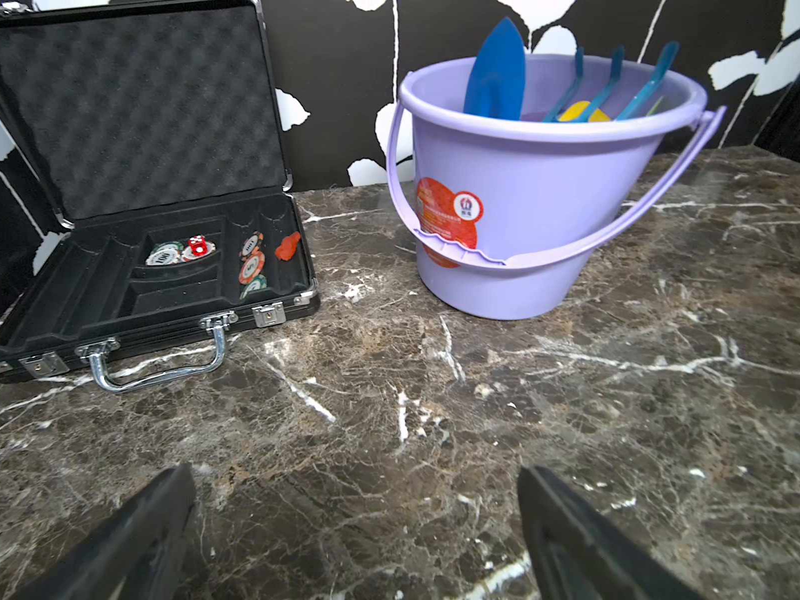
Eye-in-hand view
Question: Give the lateral move that would center the gripper on the lavender bucket at x=523, y=186. [cm] Number only. Use signs: + is right.
Answer: 11.4

Question: Along the approach axis only, how far from the fingertips to the lavender bucket at x=523, y=186? [cm] Number only.
Answer: 16.9

Question: The lavender bucket at x=523, y=186 relative to the end effector axis, up/down, as seen from the wrist camera? [cm] Number only. Count down as positive.
Answer: -4.5

